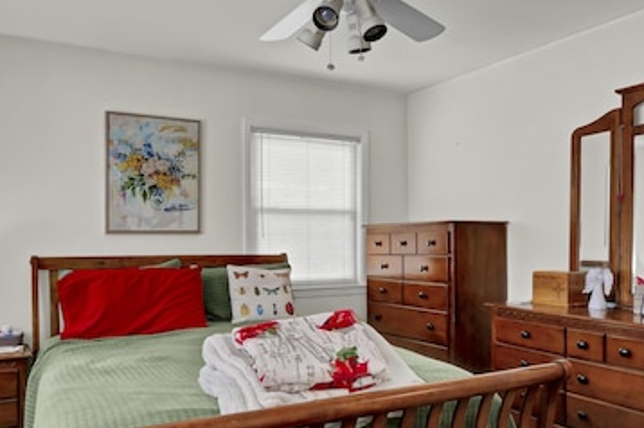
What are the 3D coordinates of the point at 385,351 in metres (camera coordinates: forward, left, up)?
(2.22, -0.25, -0.54)

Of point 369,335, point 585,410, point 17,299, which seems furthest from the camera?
point 17,299

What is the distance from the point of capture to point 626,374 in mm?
2643

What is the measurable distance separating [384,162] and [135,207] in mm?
2090

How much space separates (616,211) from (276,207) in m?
2.33

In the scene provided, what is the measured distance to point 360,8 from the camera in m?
2.18

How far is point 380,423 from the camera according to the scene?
1.66m

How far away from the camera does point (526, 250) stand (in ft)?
12.8

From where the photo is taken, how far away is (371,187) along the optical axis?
4.82 metres

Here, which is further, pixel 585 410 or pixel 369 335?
pixel 585 410

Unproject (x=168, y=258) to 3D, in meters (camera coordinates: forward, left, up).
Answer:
(3.93, 1.06, -0.31)

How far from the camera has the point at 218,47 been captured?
12.4 ft

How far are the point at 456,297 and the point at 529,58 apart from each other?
1.66m

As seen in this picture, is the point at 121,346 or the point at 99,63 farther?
the point at 99,63

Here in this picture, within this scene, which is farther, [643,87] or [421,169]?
[421,169]

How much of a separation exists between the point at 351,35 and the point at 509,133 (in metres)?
2.09

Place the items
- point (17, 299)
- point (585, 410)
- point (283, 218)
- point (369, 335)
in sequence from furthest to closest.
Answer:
point (283, 218)
point (17, 299)
point (585, 410)
point (369, 335)

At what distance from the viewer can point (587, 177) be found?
11.5 feet

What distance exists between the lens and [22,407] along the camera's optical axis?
3.09 metres

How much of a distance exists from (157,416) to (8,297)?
7.44 feet

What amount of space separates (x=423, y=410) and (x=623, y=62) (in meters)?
2.49

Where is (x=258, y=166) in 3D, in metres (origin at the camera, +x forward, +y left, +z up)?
(4.36, 0.48, 0.35)

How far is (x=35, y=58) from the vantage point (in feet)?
12.0
